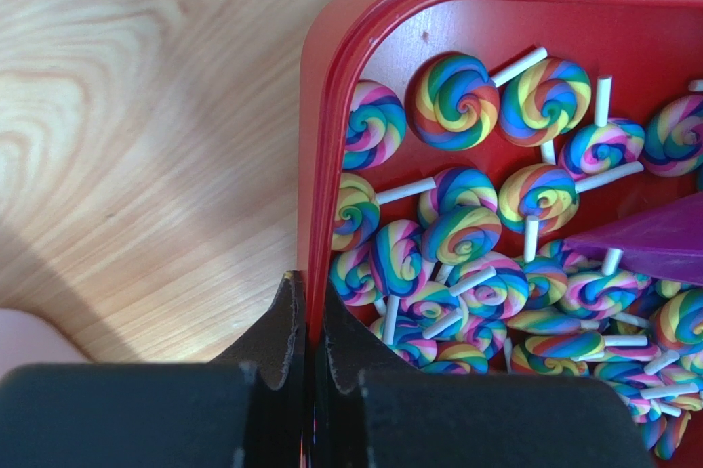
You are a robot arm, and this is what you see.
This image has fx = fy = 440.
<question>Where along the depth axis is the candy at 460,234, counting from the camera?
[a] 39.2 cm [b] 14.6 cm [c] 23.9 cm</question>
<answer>[b]</answer>
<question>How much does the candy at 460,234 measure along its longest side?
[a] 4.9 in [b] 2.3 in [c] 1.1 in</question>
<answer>[c]</answer>
